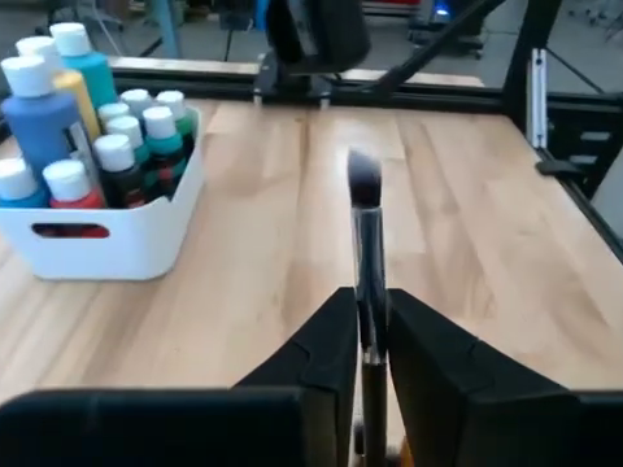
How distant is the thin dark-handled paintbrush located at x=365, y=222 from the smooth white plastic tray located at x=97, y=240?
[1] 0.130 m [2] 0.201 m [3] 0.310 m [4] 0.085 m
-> 3
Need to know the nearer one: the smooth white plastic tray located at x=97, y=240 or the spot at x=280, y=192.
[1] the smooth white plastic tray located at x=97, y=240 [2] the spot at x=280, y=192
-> 1
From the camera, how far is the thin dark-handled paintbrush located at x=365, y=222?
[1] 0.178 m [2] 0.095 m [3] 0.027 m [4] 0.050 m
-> 2
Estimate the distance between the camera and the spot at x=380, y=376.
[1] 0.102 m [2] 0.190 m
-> 1
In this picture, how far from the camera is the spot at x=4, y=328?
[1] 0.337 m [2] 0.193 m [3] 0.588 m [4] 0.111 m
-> 1
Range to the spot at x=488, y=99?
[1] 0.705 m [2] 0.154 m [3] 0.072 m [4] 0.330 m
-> 1
